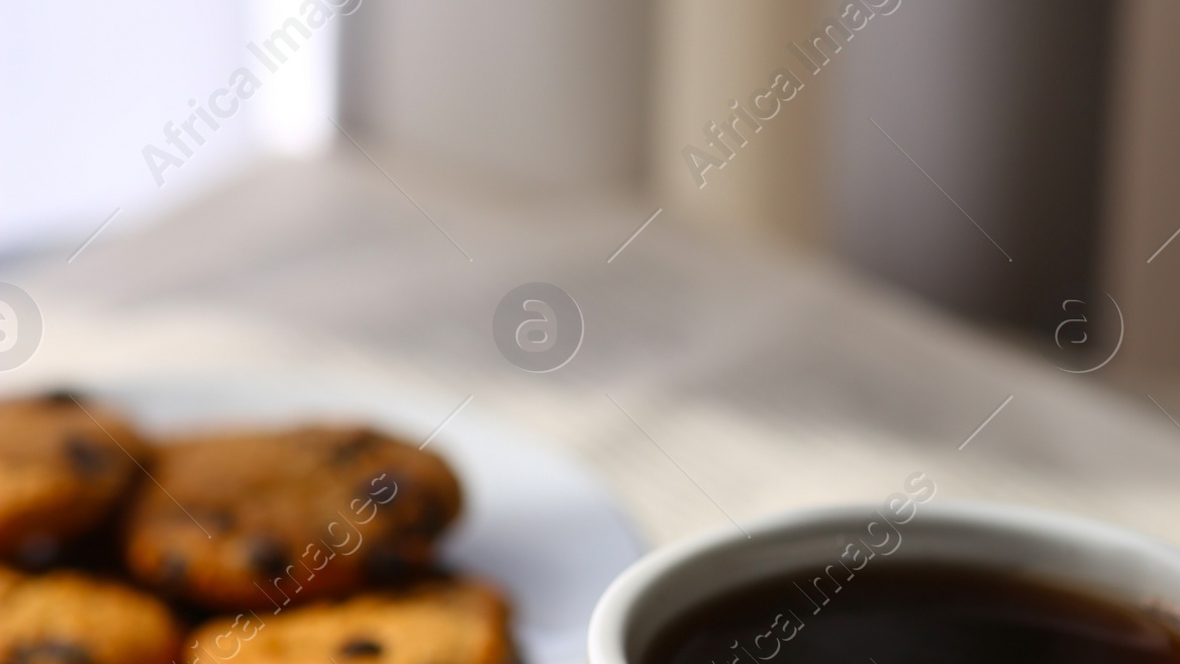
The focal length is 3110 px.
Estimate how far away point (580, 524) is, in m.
0.580
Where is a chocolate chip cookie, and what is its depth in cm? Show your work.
Location: (287, 515)
Endpoints: (124, 535), (459, 496)
Apparent size = √((459 - 124)² + (535 - 496)²) = 337 px
True size ≈ 6.0 cm
Distance = focal length × true size / apparent size = 3110 × 6.0 / 337 = 55.4 cm
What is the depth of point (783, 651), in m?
0.419
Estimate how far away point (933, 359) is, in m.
0.721
